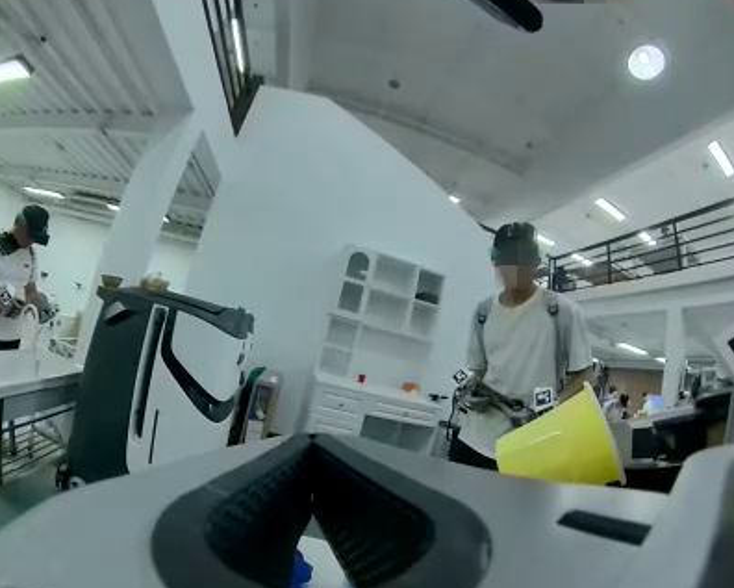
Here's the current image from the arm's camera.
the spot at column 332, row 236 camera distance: 255.1 centimeters
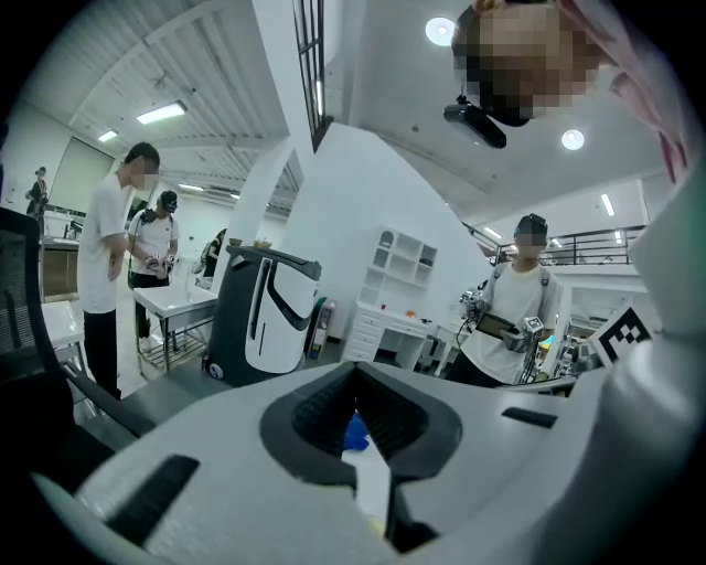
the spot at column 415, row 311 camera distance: 248.8 centimeters
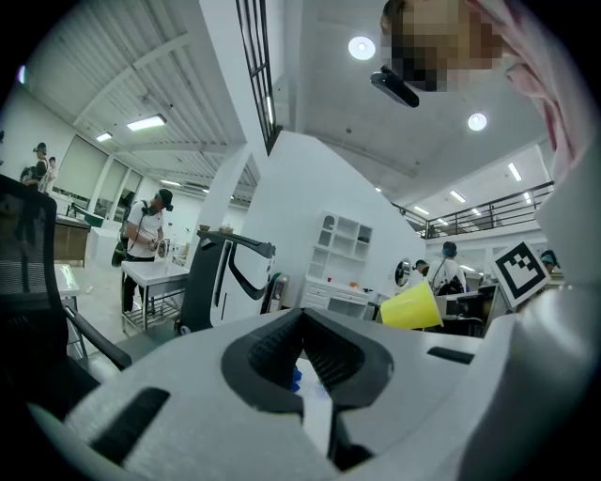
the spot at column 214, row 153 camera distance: 209.6 centimeters
